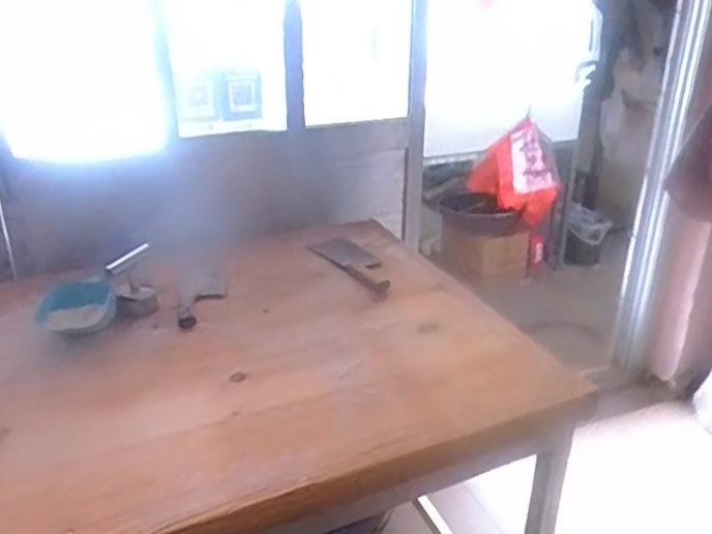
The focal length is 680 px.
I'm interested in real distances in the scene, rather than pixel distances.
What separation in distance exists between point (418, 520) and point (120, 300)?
0.76m

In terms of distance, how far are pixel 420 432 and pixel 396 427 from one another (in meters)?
0.03

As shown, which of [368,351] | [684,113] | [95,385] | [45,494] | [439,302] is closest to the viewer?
[45,494]

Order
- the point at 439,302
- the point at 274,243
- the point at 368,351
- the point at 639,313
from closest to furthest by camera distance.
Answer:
the point at 368,351
the point at 439,302
the point at 274,243
the point at 639,313

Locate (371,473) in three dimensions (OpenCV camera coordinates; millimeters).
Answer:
(20, 273, 900)

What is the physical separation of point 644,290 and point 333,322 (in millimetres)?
1460

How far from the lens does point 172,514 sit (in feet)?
2.69

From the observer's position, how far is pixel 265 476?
0.89 metres

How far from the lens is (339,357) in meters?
1.10

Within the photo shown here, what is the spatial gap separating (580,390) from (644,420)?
4.762 ft

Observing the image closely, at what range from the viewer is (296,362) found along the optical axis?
1.09 metres

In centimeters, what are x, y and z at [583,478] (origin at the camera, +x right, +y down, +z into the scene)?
(77.5, 72.2, 232.4)

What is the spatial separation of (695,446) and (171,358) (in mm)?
1730

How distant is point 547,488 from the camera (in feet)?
3.77

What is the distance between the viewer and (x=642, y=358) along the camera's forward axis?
231.5 centimetres

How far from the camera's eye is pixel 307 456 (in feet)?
3.01

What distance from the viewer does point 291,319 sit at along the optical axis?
1221 mm

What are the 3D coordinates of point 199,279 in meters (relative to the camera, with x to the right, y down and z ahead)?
(-0.314, 0.026, 1.365)

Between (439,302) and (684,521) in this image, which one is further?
(684,521)

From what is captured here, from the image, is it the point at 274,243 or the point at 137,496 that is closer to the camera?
the point at 137,496

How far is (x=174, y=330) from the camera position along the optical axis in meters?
1.18

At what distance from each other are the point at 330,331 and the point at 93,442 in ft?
1.39

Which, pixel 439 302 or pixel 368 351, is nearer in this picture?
pixel 368 351
